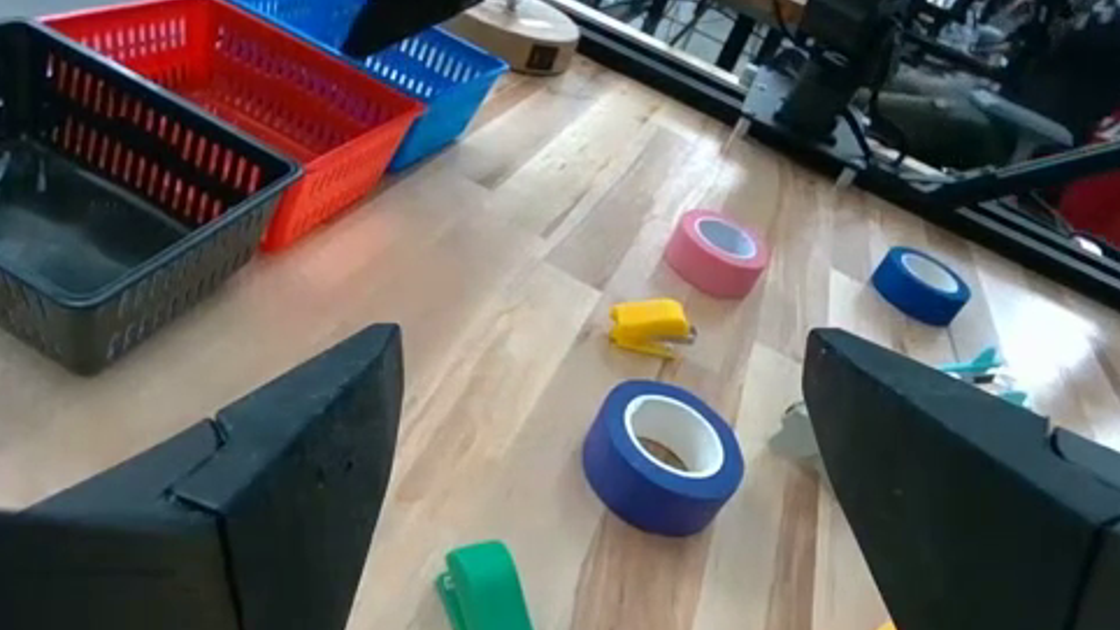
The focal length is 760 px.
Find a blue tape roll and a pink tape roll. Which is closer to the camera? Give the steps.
Blue tape roll: pixel (665, 500), depth ≈ 28.5 cm
Pink tape roll: pixel (716, 256), depth ≈ 45.4 cm
Comparison: 28.5 < 45.4
Answer: blue tape roll
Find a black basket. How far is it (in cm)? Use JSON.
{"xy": [52, 189], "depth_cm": 33.7}
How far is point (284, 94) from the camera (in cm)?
44.1
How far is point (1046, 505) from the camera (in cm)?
6.3
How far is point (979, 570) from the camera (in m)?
0.07
